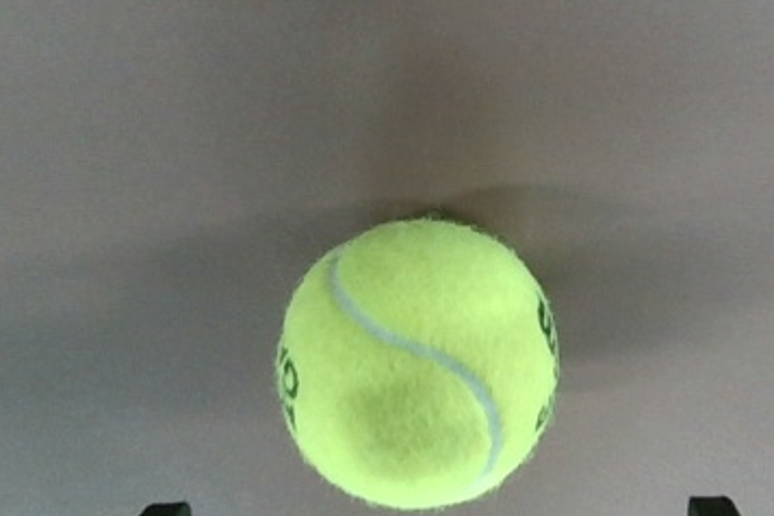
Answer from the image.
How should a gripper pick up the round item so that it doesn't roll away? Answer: Center the jaws around its widest part and close them evenly from both sides.
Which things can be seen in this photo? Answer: A tennis ball, a plain grey surface, two dark gripper tips
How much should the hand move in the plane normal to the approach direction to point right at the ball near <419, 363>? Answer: 0.5 cm to the left and 2.6 cm up.
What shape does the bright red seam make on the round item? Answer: The seam is pale grey, not red; it's S-shaped.
